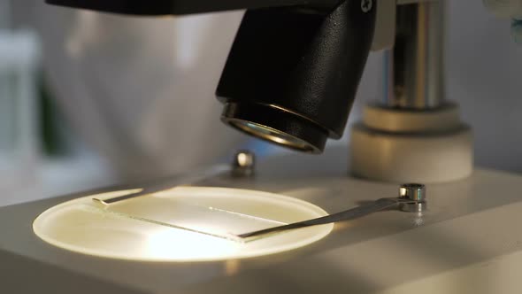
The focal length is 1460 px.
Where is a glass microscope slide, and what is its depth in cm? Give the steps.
Position in the image: (189, 216)
Endpoints: (92, 204), (285, 223)
Span in pixels = √((285 − 92)² + (223 − 204)²) = 194 px
Physical span ≈ 6.2 cm
Distance from the camera = focal length × physical span / span in pixels = 1460 × 6.2 / 194 = 46.7 cm
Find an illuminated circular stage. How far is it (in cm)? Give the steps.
Position in the image: (179, 224)
Endpoints: (33, 227), (330, 224)
Span in pixels = √((330 − 33)² + (227 − 224)²) = 297 px
Physical span ≈ 9.4 cm
Distance from the camera = focal length × physical span / span in pixels = 1460 × 9.4 / 297 = 46.2 cm
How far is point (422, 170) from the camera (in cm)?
53.0
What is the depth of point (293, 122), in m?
0.448
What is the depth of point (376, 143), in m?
0.538
